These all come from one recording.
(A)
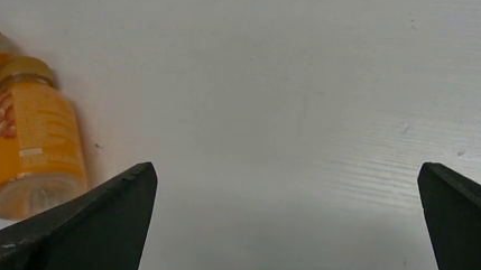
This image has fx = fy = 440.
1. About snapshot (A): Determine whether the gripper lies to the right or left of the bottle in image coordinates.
right
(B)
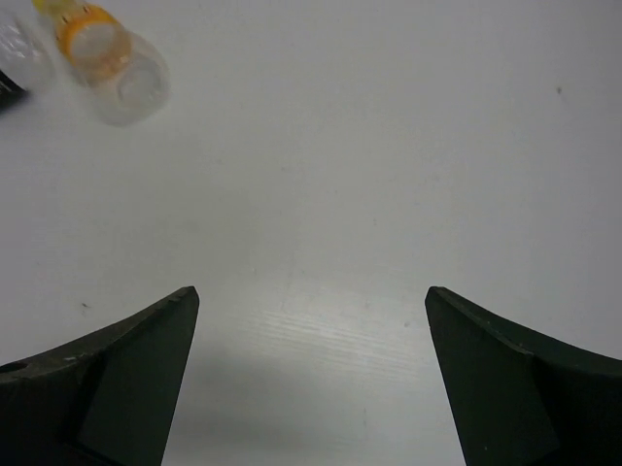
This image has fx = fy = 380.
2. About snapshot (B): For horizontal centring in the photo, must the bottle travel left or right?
right
